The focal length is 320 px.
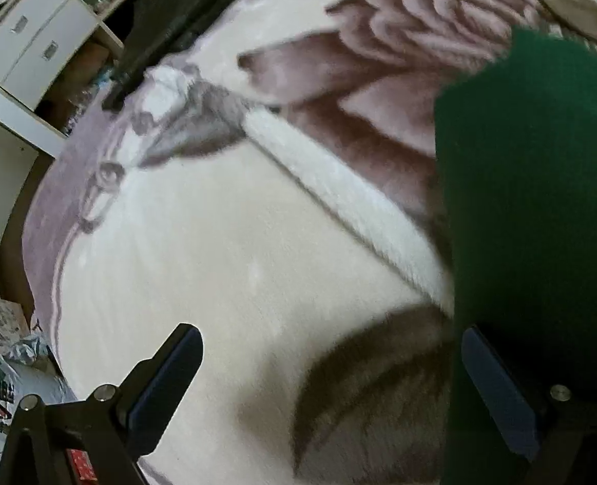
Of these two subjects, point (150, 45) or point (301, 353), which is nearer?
point (301, 353)

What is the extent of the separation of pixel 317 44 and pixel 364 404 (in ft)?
1.058

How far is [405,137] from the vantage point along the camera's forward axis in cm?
21.3

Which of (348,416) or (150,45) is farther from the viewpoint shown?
(150,45)

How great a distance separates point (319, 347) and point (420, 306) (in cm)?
6.8

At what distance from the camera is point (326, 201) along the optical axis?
0.216 metres

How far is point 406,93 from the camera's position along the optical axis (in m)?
0.225

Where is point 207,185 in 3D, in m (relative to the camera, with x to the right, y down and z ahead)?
(-0.080, -0.049, 0.265)

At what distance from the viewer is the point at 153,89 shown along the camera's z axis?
1.250 feet

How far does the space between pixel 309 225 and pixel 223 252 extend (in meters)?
0.070

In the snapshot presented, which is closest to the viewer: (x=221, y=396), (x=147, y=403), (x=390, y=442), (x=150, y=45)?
(x=147, y=403)

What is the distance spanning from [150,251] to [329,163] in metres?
0.179

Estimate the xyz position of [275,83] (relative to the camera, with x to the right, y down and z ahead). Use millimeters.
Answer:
(-24, -152, 278)

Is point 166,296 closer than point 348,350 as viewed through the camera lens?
No

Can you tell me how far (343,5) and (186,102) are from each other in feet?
0.715

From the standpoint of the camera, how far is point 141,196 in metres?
0.300

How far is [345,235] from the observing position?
0.208m

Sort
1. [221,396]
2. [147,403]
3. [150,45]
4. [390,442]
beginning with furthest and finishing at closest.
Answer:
[150,45], [221,396], [390,442], [147,403]

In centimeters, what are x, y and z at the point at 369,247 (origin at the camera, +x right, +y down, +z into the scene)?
(4.5, 0.3, 20.0)

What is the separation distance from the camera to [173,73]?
36.3 cm

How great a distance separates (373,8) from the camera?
0.277 meters

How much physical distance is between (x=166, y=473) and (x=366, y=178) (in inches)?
11.59

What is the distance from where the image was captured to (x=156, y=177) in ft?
0.979
